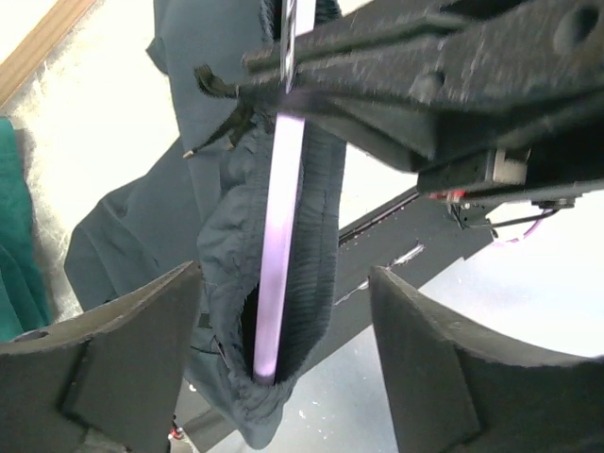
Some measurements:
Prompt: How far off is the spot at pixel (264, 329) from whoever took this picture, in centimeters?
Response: 17.0 cm

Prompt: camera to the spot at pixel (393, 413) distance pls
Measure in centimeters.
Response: 11.5 cm

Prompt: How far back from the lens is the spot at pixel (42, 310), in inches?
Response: 13.7 in

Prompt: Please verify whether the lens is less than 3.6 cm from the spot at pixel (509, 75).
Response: Nope

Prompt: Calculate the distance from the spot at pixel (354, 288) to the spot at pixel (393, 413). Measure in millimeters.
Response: 380 mm

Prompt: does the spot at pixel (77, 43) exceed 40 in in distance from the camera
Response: Nope

